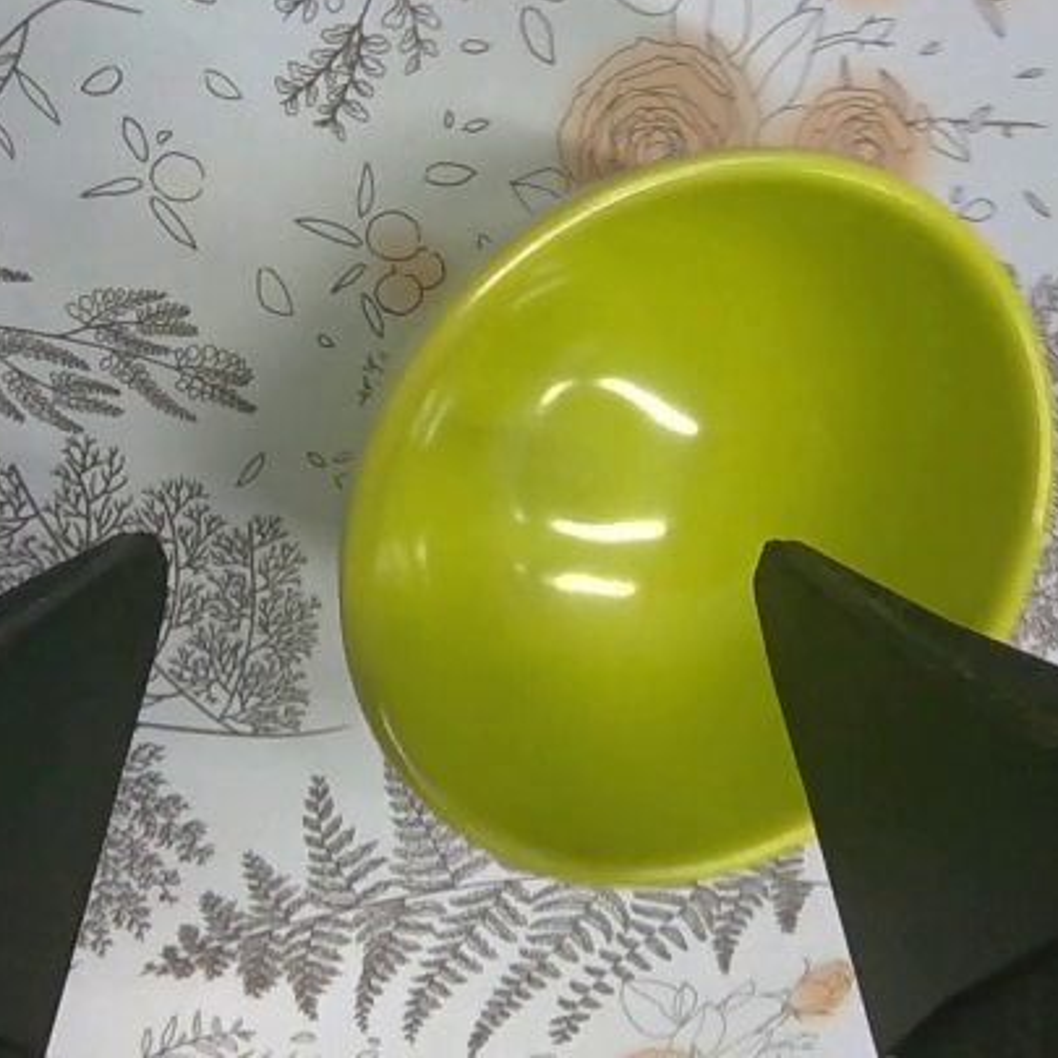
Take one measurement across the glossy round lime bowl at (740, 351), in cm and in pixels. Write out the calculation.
Real size ≈ 10.7 cm
Edge pixels: (416, 787), (963, 225)
Size in pixels = √((963 − 416)² + (787 − 225)²) = 784 px
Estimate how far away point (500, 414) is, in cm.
17.7
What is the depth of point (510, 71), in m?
0.174
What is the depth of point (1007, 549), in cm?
16.1
